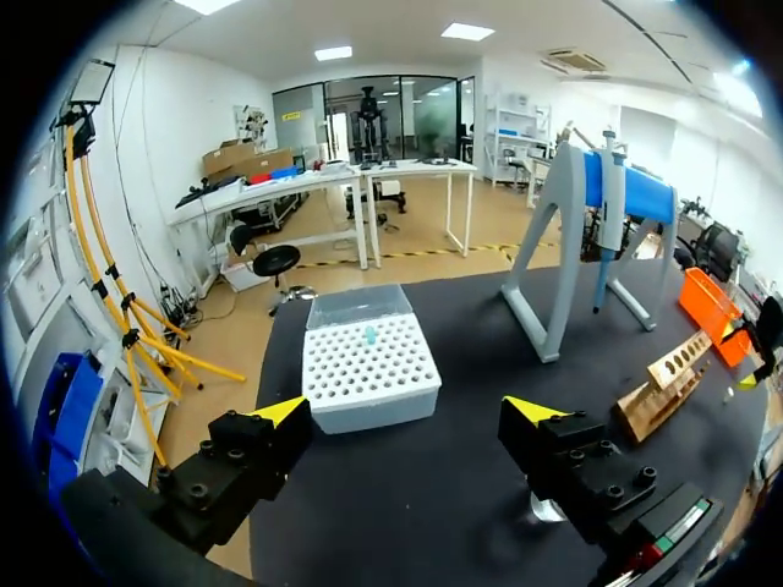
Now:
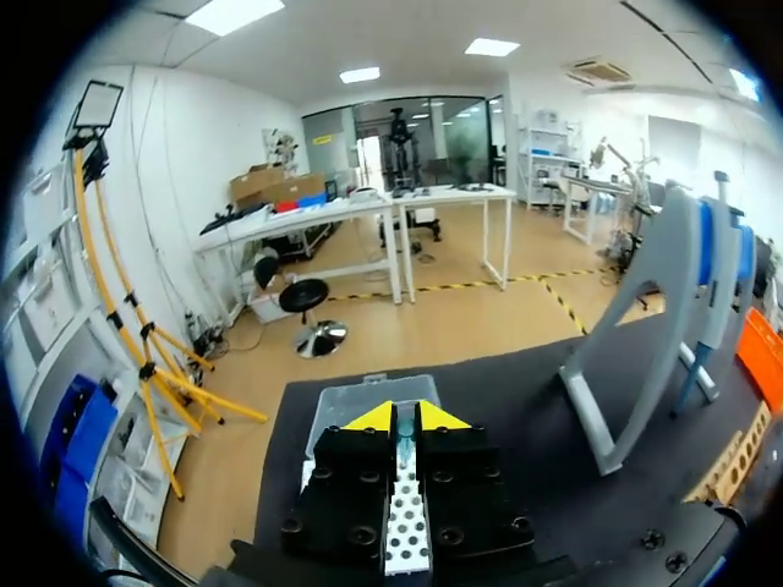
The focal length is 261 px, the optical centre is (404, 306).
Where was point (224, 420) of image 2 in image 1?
[203, 385]
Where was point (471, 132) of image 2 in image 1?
[440, 111]
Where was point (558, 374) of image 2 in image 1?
[501, 291]
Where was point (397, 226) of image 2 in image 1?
[364, 198]
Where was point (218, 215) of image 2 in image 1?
[193, 189]
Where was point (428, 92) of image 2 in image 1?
[400, 71]
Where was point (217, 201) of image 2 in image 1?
[190, 176]
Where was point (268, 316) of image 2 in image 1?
[240, 284]
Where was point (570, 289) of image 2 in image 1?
hidden
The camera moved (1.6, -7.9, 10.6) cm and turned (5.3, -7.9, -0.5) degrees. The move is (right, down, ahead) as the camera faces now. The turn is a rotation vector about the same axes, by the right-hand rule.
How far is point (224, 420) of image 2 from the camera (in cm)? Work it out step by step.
In image 1: (203, 385)
Lens distortion: too large to triangulate
Estimated depth ≈ 112.5 cm
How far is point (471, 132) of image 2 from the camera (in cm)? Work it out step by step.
In image 1: (440, 111)
Lens distortion: too large to triangulate
Estimated depth ≈ 454.4 cm
